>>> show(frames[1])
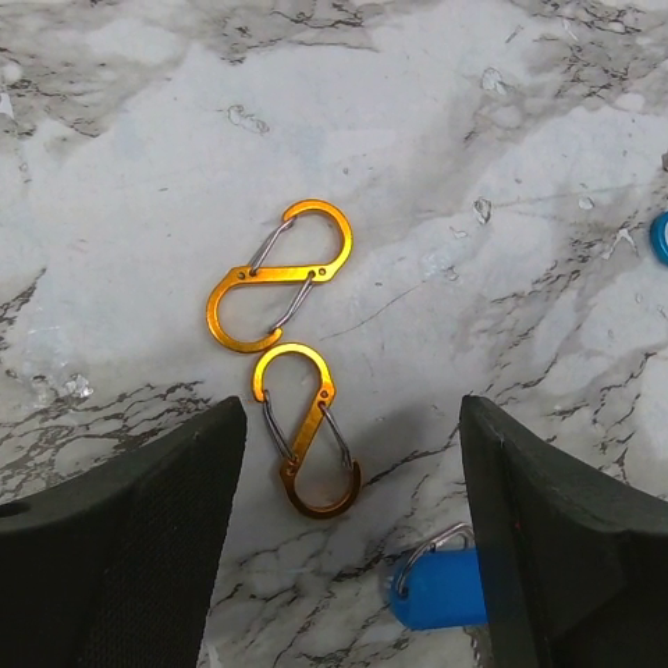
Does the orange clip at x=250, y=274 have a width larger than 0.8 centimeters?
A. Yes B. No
A. Yes
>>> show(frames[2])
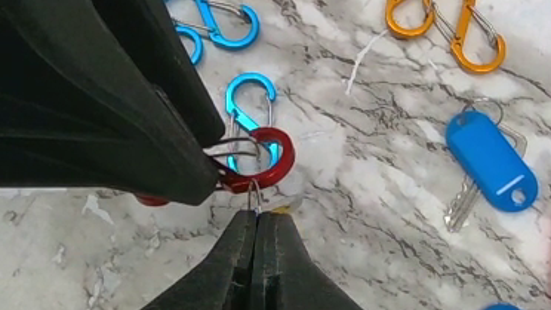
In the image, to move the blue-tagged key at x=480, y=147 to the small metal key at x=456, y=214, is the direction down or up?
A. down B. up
A. down
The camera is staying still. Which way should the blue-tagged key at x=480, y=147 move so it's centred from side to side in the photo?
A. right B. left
B. left
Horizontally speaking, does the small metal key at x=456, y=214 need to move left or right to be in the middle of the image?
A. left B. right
A. left
